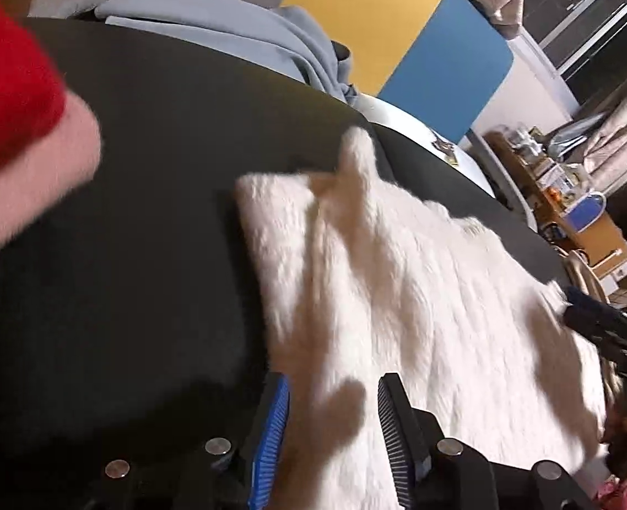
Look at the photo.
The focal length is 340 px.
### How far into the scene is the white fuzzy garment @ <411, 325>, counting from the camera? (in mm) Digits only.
169

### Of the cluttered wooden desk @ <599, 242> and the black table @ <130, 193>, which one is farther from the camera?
cluttered wooden desk

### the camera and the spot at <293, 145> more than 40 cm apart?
No.

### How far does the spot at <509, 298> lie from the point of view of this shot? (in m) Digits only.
0.252

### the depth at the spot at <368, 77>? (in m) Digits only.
0.868

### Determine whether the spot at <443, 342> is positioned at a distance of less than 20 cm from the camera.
Yes.

